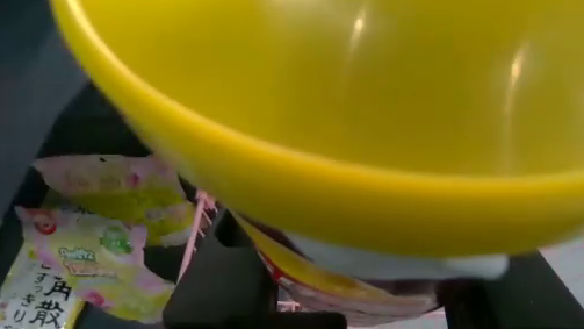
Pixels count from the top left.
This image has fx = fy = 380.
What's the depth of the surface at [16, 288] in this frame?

0.593 m.

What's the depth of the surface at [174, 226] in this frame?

0.540 m.

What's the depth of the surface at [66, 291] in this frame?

0.586 m.

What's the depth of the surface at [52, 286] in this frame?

0.590 m.

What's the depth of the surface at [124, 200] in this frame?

0.518 m.

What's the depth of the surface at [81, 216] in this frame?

0.452 m.

